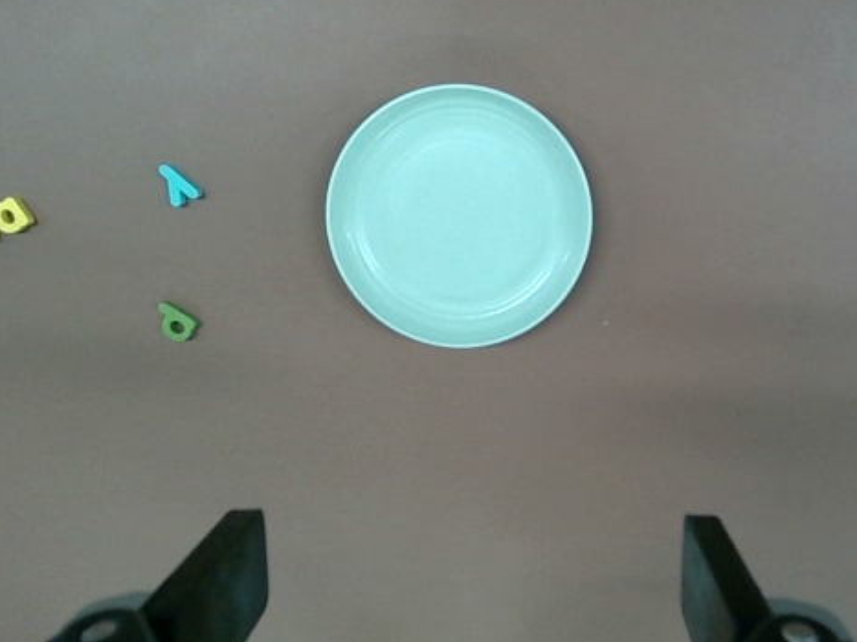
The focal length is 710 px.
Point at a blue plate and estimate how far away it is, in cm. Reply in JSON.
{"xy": [459, 200], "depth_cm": 54.8}
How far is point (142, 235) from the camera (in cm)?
56.0
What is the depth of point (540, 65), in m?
0.53
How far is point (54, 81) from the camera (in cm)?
53.4
